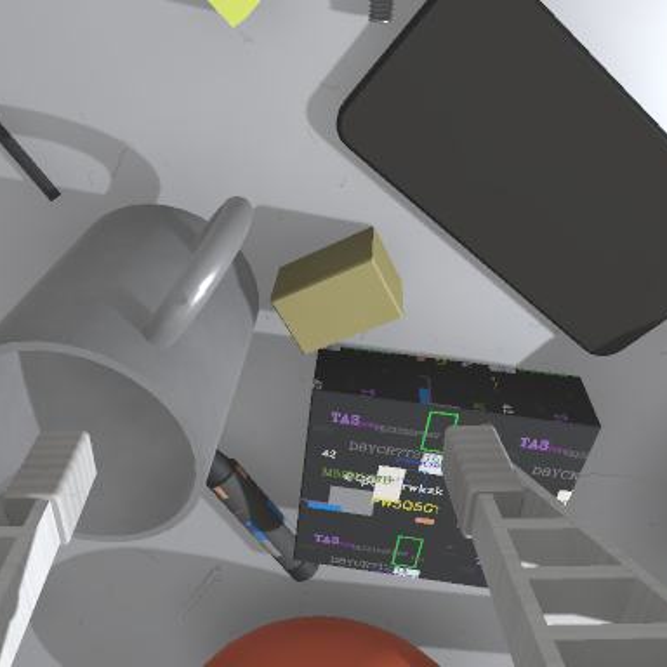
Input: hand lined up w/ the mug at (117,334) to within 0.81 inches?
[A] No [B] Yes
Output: [A]
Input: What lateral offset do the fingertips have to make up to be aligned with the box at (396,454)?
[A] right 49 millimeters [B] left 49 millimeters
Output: [A]
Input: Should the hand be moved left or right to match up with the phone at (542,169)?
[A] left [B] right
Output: [B]
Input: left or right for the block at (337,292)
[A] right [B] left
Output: [A]
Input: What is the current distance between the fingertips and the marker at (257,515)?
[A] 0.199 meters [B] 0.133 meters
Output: [A]
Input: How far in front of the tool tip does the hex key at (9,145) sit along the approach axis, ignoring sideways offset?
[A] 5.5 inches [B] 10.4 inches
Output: [A]
